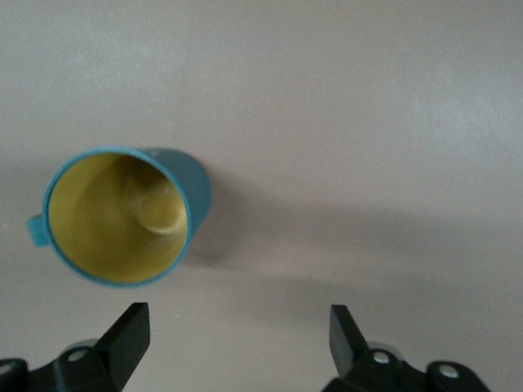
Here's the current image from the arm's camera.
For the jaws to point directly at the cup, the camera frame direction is up.
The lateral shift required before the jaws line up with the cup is 0.105 m to the left.
